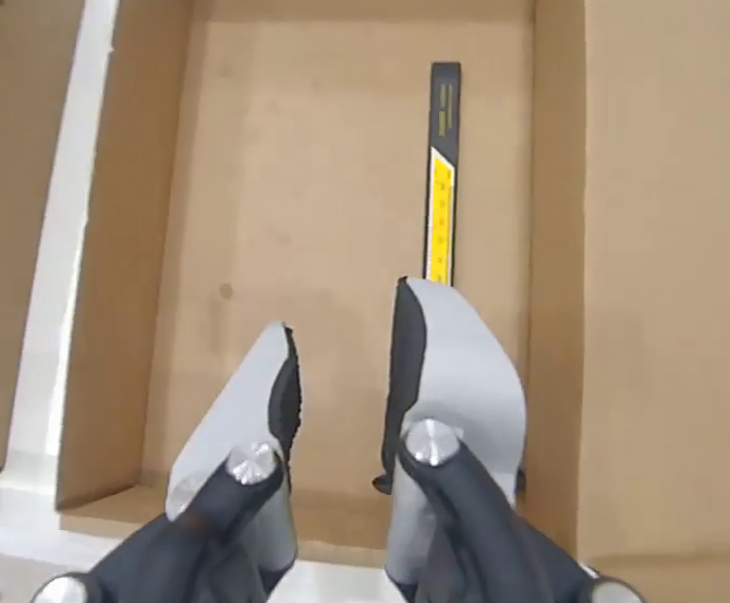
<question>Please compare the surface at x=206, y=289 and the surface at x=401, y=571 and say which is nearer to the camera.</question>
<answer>surface at x=401, y=571</answer>
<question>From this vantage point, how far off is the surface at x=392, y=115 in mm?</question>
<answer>294</answer>
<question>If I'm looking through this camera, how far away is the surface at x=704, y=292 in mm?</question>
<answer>218</answer>
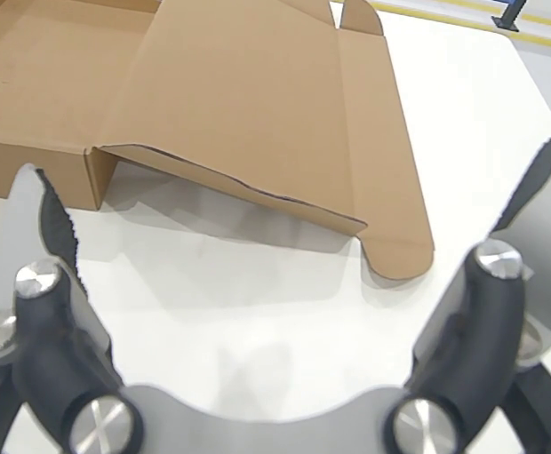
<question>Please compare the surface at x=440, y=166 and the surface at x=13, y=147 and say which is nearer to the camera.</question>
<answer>surface at x=13, y=147</answer>
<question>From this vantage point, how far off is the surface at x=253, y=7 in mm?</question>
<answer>436</answer>
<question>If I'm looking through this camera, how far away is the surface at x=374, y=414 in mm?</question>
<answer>66</answer>
